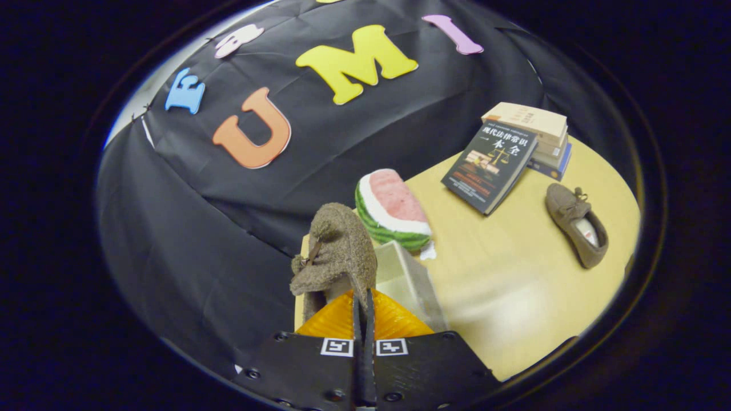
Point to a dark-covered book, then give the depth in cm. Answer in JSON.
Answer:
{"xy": [490, 165], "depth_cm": 37.8}

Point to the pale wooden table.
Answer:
(514,297)

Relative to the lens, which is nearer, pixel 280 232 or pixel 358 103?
pixel 358 103

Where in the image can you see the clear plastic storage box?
(408, 279)

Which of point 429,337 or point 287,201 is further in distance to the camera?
point 287,201

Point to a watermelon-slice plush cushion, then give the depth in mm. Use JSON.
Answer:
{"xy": [391, 208], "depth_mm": 401}

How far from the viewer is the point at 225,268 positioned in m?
0.604

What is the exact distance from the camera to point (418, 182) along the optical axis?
24.69 inches

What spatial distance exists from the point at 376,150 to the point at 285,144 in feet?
1.132

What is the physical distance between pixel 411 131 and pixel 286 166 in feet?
1.650

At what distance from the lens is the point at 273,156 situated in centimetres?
61.6

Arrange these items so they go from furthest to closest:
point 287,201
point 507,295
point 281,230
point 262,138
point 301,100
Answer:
point 281,230, point 287,201, point 262,138, point 301,100, point 507,295

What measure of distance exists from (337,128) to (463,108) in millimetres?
504

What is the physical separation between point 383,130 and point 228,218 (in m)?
0.837

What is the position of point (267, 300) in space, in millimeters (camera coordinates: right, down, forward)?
(-525, 537, 709)

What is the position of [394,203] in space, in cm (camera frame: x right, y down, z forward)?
(5.2, -1.3, 40.9)

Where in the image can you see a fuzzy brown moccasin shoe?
(337,251)

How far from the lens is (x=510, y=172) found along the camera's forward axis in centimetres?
33.0

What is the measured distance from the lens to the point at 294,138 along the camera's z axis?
1.929 feet

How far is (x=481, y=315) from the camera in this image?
238 mm

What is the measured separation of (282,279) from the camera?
0.834 meters

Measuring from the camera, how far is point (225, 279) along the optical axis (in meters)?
0.579
